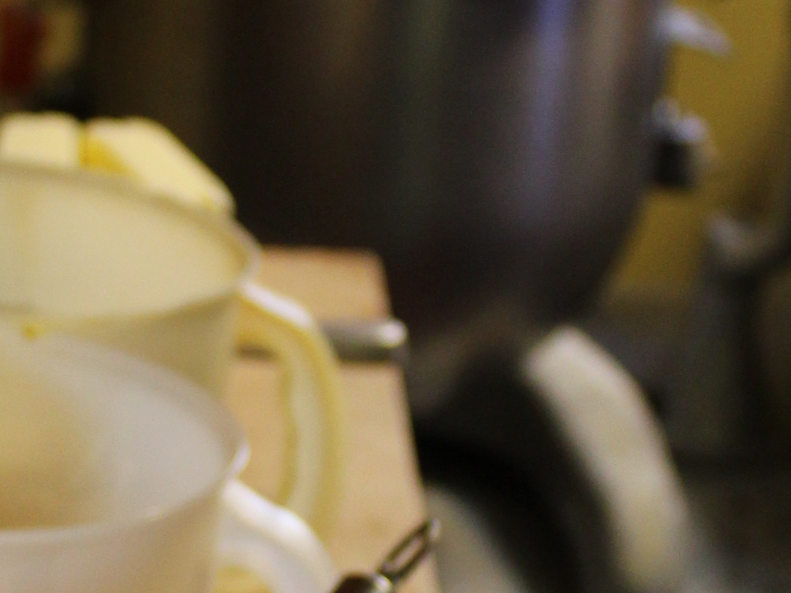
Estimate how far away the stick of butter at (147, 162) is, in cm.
112.8
